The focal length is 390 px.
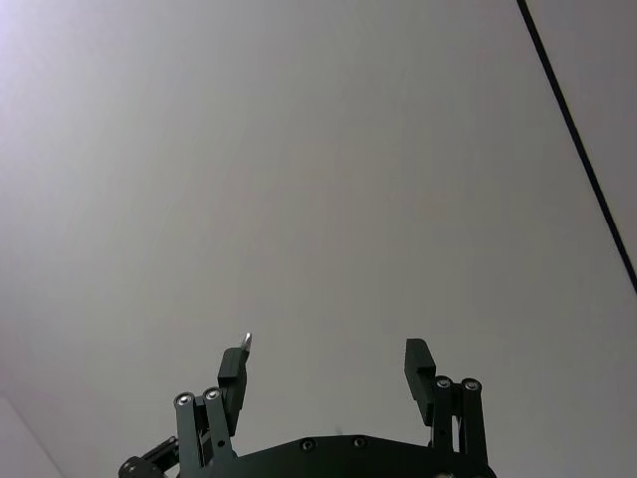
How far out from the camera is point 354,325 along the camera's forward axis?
16.21 inches

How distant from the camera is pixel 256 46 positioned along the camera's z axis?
0.339 meters

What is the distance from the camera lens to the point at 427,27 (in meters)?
0.285

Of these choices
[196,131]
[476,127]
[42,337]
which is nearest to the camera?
[476,127]

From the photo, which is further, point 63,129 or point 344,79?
point 63,129

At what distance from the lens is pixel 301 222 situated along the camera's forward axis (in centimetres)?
38.4

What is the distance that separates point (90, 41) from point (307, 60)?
25.1cm

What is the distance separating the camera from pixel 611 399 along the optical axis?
1.163 feet

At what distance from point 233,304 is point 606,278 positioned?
0.364 meters

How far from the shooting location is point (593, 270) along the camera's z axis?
306 mm

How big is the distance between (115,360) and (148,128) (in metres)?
0.346

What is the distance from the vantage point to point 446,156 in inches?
12.34

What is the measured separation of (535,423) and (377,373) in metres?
0.164

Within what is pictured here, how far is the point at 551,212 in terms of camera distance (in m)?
0.297

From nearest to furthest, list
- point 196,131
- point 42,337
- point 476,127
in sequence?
point 476,127, point 196,131, point 42,337

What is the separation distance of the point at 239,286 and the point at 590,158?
349 millimetres

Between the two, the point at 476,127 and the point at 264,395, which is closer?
the point at 476,127

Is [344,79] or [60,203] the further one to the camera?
[60,203]

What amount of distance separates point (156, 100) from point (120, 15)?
0.285 feet

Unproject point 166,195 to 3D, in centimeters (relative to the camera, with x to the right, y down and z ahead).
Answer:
(-17.1, -4.8, 43.3)

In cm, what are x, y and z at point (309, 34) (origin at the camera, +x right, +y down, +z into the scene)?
(-0.9, -16.7, 31.7)

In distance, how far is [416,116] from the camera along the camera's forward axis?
31.2 centimetres

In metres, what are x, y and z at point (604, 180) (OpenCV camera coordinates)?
(0.205, -0.042, 0.279)
